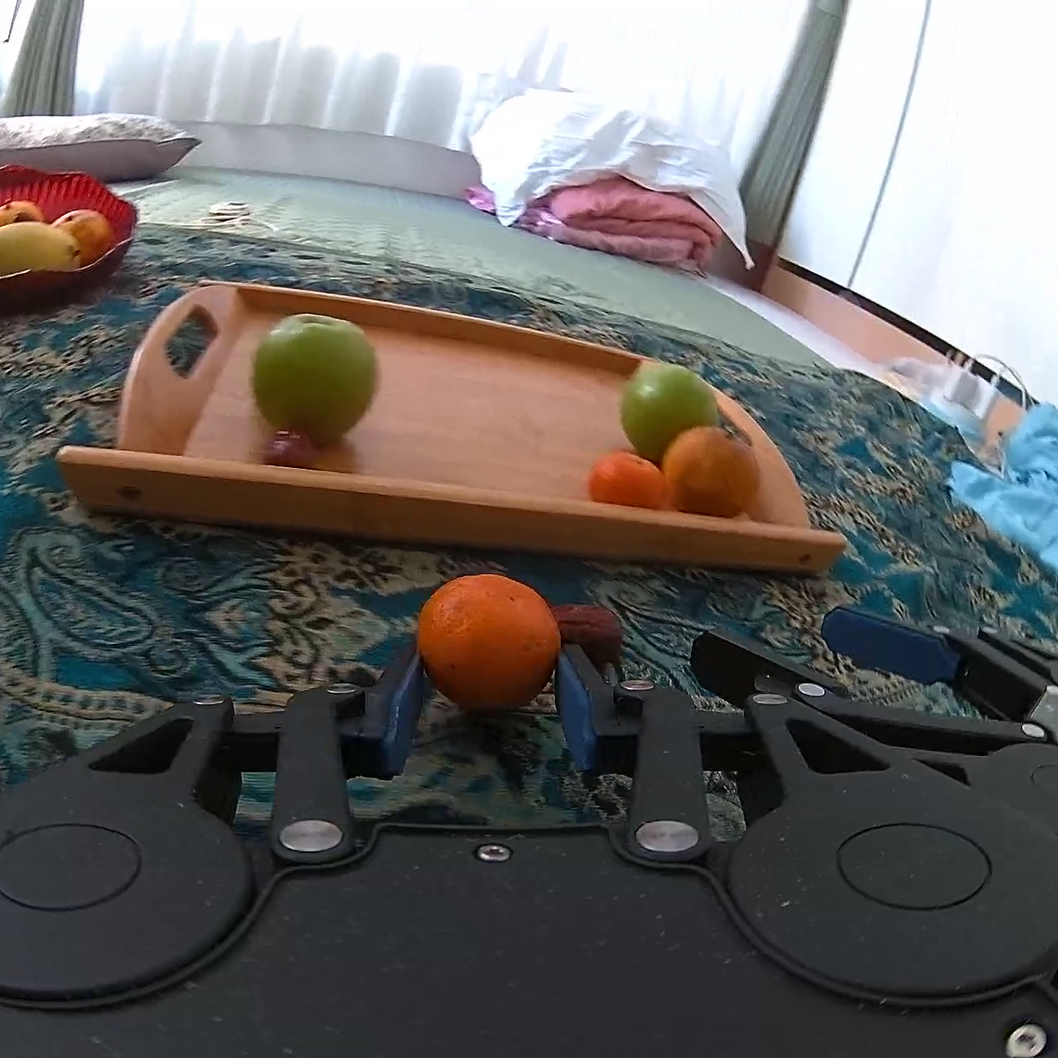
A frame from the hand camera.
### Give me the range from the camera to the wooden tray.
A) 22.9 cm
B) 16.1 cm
A

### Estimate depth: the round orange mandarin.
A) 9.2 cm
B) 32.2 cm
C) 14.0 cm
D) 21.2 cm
C

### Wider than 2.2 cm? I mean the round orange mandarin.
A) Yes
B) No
A

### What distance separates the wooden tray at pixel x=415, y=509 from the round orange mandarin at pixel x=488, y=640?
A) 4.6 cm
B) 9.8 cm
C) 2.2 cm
B

